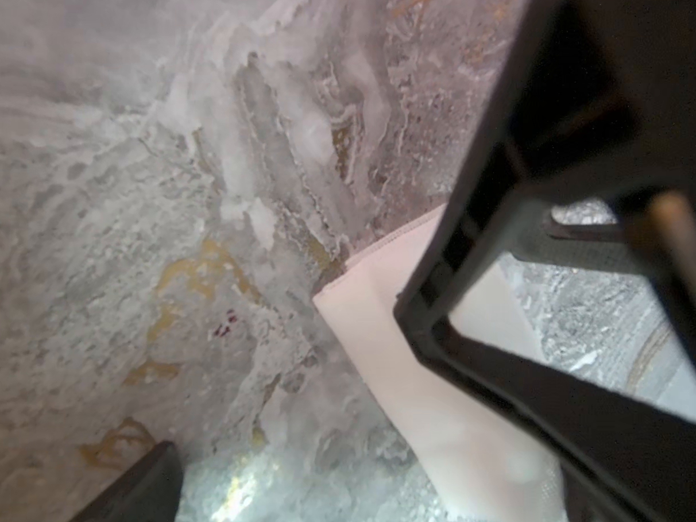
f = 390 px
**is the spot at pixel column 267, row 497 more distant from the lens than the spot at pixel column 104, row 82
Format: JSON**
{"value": true}

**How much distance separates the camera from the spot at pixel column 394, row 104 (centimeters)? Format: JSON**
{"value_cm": 10.4}

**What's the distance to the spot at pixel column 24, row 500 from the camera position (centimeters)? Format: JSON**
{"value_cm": 9.7}

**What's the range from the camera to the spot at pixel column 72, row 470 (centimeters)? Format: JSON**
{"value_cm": 9.8}

